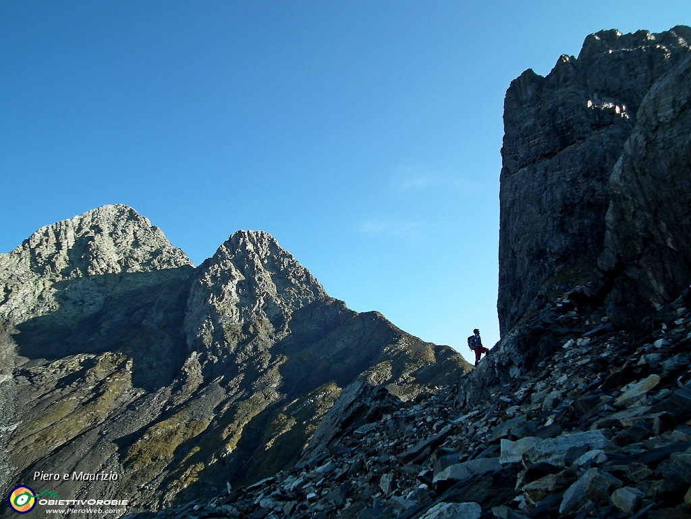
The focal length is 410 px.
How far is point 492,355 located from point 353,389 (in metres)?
12.1

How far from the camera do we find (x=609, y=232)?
21484 mm

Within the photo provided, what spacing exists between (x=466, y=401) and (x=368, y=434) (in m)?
6.01

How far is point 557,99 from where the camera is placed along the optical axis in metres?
39.6

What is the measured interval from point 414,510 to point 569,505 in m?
4.67

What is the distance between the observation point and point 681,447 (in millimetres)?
5957

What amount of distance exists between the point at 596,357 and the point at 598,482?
10515mm

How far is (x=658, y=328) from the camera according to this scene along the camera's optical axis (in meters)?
14.2

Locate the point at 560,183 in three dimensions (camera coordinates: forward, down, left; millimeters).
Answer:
(33344, -6229, -17634)

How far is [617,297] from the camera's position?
1980cm

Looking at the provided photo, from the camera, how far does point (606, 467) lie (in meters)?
6.23

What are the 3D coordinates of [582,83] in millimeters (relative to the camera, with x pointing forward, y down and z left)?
(40219, -17396, -23407)

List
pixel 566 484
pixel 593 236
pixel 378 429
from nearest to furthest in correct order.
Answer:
pixel 566 484
pixel 378 429
pixel 593 236

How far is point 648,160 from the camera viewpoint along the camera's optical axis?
18359 mm

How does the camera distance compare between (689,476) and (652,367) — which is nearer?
(689,476)

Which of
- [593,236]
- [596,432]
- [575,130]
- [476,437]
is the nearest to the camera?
[596,432]

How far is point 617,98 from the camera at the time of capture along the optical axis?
37.1 meters

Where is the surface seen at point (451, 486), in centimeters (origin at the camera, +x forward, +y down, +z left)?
(959, 534, -249)

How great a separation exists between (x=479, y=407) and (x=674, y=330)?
814cm

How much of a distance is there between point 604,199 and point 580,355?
61.6 feet

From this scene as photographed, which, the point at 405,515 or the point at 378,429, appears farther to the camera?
the point at 378,429

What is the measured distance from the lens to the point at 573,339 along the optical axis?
757 inches

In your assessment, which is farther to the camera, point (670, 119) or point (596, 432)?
point (670, 119)
